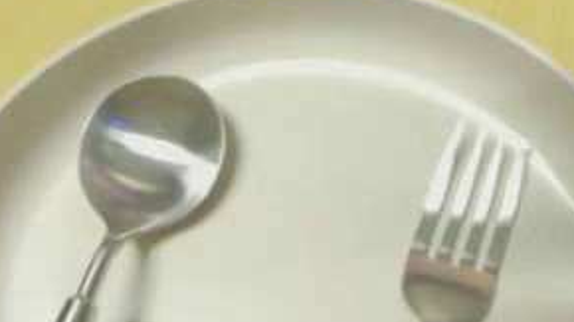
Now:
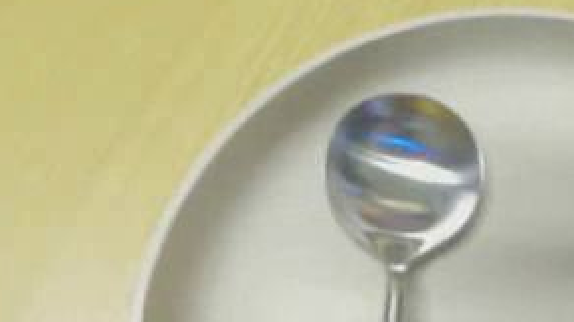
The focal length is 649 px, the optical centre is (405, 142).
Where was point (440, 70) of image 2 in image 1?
[205, 48]
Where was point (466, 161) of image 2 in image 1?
[208, 137]
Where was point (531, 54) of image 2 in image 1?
[294, 27]
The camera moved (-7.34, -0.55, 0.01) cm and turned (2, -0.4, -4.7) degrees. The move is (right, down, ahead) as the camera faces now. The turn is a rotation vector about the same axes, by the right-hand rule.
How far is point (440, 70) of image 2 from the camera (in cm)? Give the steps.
Same point in image 1: (205, 48)
Lens distortion: too large to triangulate
Estimated depth ≈ 20.7 cm
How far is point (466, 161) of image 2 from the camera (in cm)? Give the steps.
Same point in image 1: (208, 137)
Lens distortion: too large to triangulate
Estimated depth ≈ 18.9 cm
